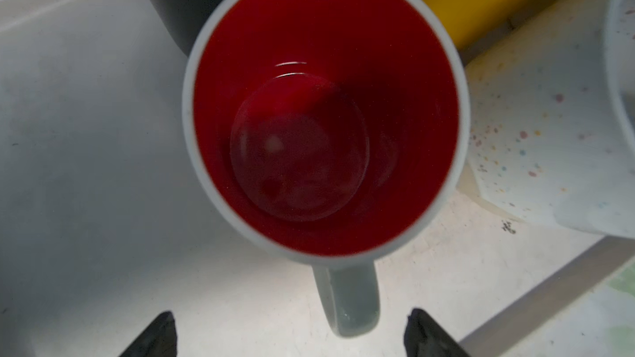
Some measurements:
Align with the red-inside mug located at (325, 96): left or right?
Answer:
right
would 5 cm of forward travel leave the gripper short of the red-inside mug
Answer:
yes
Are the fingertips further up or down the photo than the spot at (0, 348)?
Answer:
up
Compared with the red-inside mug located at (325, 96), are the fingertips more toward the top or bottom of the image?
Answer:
bottom
